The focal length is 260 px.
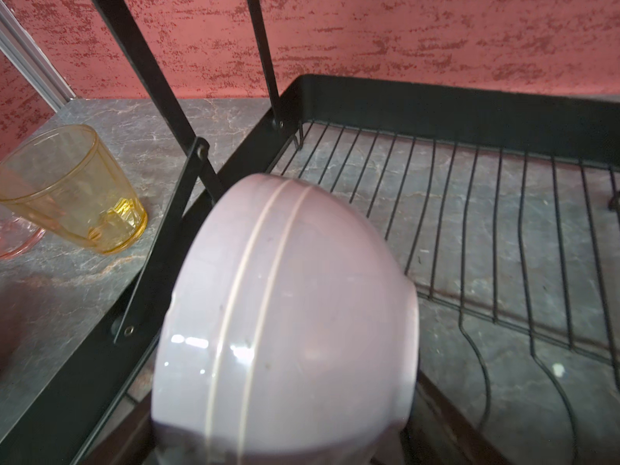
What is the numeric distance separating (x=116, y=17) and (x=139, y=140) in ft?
1.027

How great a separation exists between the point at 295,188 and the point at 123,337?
131mm

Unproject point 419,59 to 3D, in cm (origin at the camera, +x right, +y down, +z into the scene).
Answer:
(13.4, -20.1, 33.3)

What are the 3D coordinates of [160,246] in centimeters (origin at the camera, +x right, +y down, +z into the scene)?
(-8.6, 0.8, 14.4)

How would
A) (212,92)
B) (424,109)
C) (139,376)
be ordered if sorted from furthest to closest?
(212,92)
(424,109)
(139,376)

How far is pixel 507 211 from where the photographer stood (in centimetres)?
22.4

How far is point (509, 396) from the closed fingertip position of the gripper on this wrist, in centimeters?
14.6

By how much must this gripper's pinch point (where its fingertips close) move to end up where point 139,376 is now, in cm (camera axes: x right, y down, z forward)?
(-9.9, 3.7, 6.3)

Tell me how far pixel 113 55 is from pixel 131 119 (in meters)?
0.117

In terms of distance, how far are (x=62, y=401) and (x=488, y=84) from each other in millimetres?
479

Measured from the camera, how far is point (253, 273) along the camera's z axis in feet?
0.214

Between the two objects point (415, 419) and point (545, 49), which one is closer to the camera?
point (415, 419)

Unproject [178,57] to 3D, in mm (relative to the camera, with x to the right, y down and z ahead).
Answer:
(-202, -250, 378)

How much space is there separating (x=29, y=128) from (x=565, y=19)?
781 mm

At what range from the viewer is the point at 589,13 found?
0.916 feet

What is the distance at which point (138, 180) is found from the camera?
0.301 m

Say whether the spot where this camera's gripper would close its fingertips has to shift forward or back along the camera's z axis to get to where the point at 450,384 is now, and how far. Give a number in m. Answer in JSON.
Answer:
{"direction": "forward", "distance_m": 0.072}

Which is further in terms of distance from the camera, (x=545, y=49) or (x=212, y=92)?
(x=212, y=92)

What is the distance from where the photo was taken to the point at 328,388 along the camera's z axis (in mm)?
63

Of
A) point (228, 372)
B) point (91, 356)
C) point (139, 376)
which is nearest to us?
point (228, 372)

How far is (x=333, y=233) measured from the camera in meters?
0.077

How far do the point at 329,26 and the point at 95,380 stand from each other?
387 millimetres

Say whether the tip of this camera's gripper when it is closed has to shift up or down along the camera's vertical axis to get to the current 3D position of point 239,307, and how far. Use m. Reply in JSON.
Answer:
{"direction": "up", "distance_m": 0.031}

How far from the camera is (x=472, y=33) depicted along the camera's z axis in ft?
0.999

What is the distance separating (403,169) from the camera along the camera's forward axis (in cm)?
25.9

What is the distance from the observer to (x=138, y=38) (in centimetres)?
9.8

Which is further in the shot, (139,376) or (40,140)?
(40,140)
